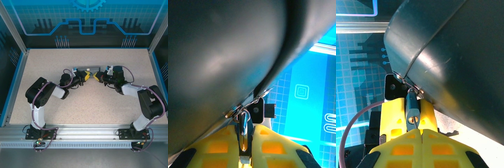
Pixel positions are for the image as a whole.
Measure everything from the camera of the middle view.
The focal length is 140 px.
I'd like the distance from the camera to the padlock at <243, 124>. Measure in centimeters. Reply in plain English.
The range from the camera to the padlock at <243, 124> is 7.7 cm.
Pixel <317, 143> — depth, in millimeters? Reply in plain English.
Pixel <317, 143> lies at roughly 706 mm from the camera.
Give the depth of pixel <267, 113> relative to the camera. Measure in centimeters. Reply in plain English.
Seen from the camera, pixel <267, 113> lies at a depth of 22.2 cm.
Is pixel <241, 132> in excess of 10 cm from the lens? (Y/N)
N
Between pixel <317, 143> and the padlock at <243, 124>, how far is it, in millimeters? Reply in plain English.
From the padlock at <243, 124> to pixel <317, 143> it is 765 mm.
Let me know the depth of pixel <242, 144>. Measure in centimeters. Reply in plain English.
From where the picture was taken, pixel <242, 144> is about 7.1 cm away.
